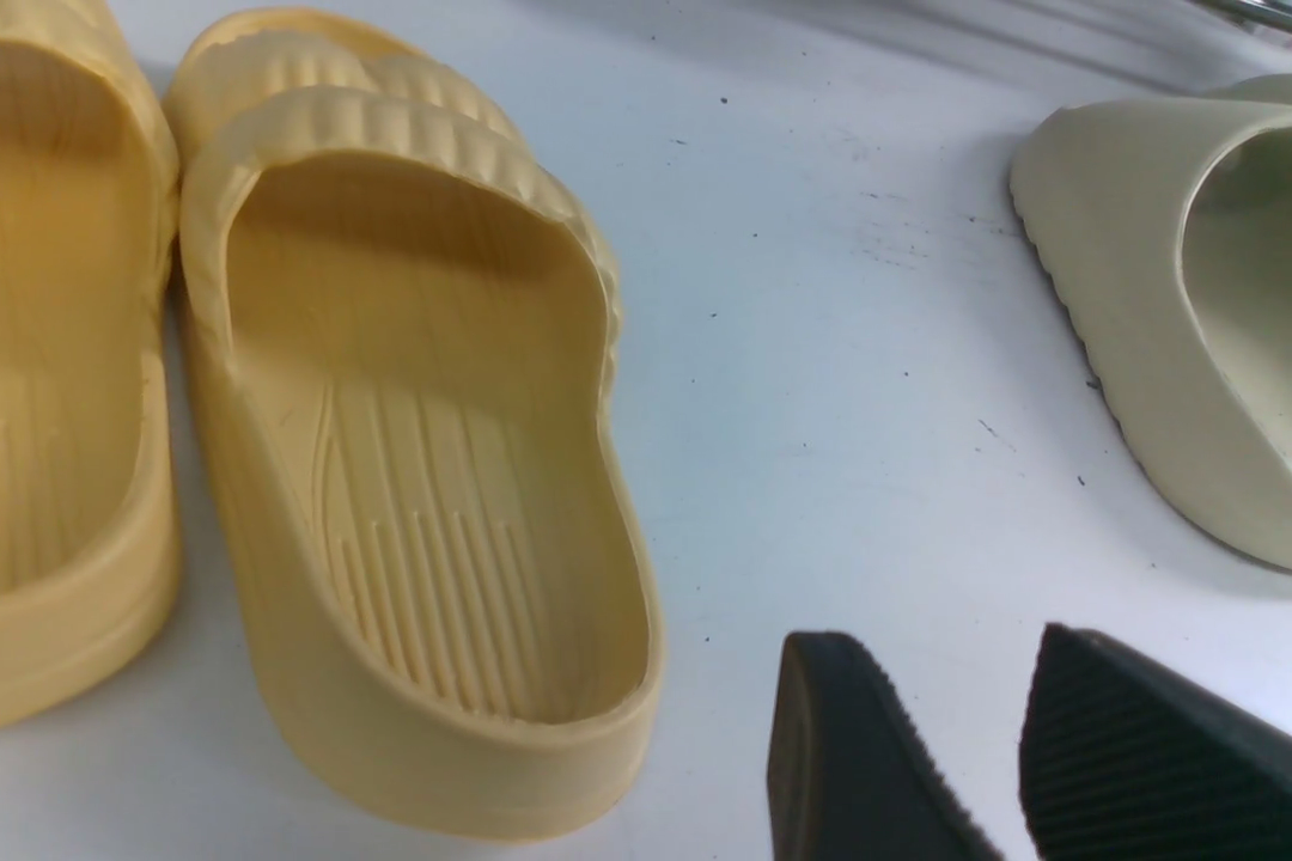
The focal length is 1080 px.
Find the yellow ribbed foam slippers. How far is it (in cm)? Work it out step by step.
Pixel: (408, 455)
Edges: (203, 449), (609, 398)
Size in pixels = √((609 − 203)² + (449 − 398)²) = 409 px
Physical size ≈ 9.4 cm
Depth = focal length × physical size / size in pixels = 1080 × 9.4 / 409 = 24.8 cm
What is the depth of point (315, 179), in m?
0.284
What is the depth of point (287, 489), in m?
0.200
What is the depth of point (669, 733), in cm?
22.9
